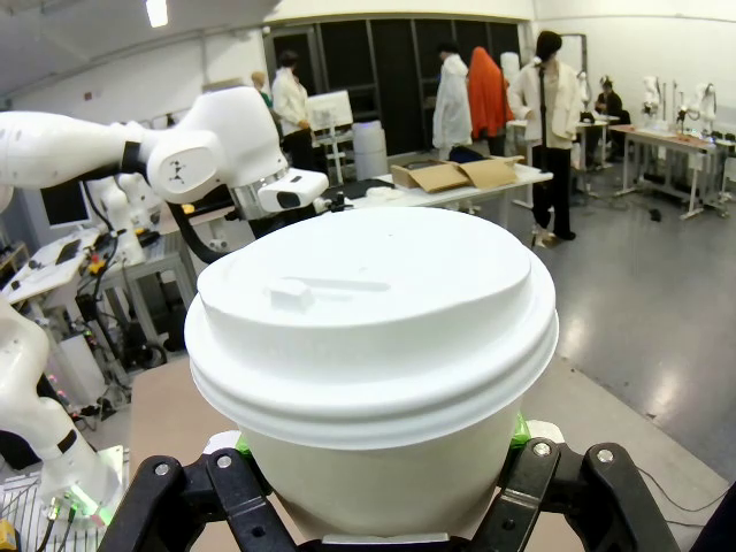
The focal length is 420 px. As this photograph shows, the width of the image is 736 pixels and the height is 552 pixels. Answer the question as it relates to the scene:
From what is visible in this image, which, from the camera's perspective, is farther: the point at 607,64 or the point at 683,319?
the point at 607,64

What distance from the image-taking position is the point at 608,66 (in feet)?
16.922

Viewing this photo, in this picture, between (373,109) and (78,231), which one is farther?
(373,109)

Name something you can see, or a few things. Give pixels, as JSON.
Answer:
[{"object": "tall cup", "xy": [374, 345]}]

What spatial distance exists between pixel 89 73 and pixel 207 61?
175.3 centimetres

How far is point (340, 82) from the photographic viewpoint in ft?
19.912

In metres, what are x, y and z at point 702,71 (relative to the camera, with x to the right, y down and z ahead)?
(4.518, -2.887, 3.792)

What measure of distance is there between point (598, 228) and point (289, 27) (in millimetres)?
5109

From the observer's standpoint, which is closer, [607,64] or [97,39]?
[97,39]

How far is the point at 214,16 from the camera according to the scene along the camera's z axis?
14.923 ft

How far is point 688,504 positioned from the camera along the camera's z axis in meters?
1.079

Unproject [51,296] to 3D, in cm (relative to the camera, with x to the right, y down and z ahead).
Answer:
(-171.0, 5.9, 180.7)

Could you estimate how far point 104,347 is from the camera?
81.54 inches

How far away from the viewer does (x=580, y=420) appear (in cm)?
165.0

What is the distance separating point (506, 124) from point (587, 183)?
1326 mm

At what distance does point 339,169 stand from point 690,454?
456.7cm

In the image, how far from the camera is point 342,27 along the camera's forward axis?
569.5cm

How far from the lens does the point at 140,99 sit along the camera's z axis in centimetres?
485.6
